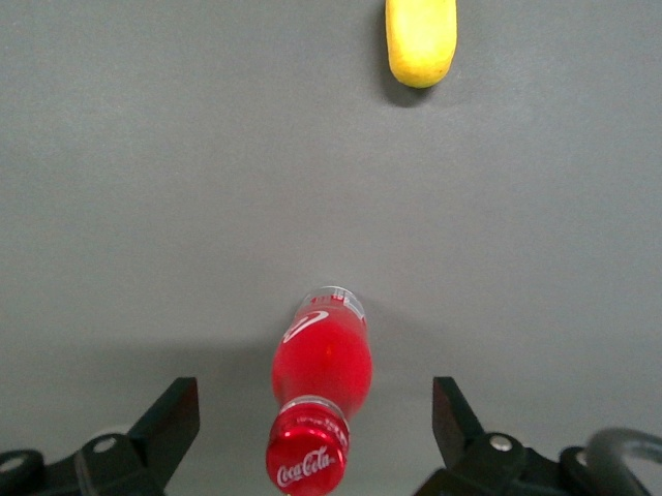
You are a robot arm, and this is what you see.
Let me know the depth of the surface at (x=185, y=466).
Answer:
329 mm
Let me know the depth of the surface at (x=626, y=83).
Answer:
302 mm
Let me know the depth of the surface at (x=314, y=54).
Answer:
300 mm
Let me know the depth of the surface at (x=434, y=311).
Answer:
318 mm
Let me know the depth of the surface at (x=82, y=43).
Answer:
299 mm
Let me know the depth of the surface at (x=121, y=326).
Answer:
319 mm
